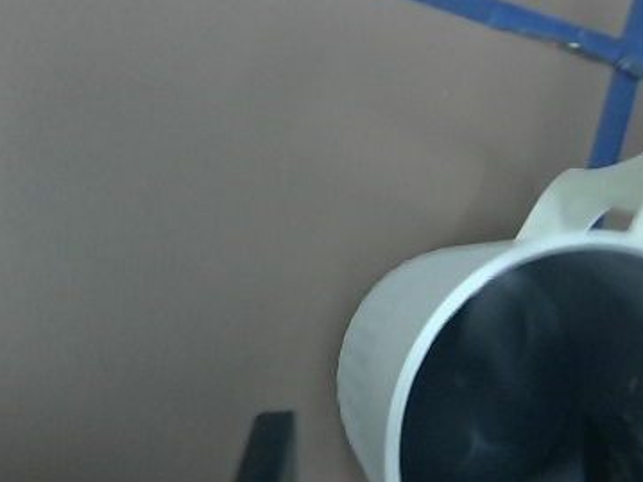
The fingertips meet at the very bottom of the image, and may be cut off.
Q1. In order to align with the cup, should the arm translate left or right?
A1. Right.

Q2. How far away along the pointing direction is the cup from the gripper fingertips? Roughly is fine.
A2. 4 inches.

